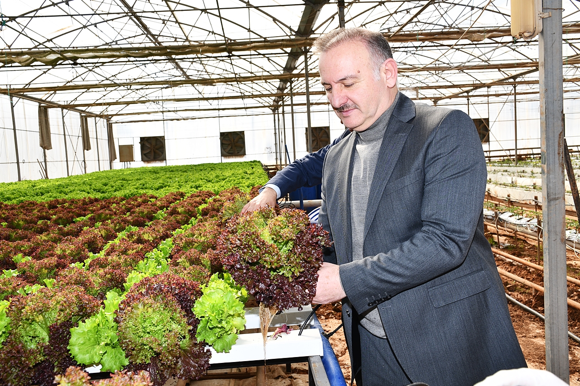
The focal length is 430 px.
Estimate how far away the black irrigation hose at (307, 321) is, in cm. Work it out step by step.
Edge pixels: (319, 304), (298, 334)
Actual size ≈ 18.6 cm
Apparent size = √((319 − 298)² + (334 − 304)²) = 37 px
Distance from the camera = focal length × actual size / apparent size = 430 × 18.6 / 37 = 216.2 cm
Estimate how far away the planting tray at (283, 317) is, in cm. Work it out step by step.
Edge pixels: (244, 315), (311, 311)
Actual size ≈ 38.3 cm
Apparent size = √((311 − 244)² + (315 − 311)²) = 67 px
Distance from the camera = focal length × actual size / apparent size = 430 × 38.3 / 67 = 245.8 cm
